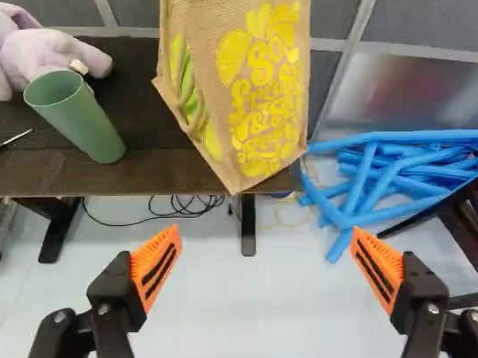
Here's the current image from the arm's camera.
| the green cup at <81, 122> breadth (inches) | 3 |
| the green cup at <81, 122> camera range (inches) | 14 |
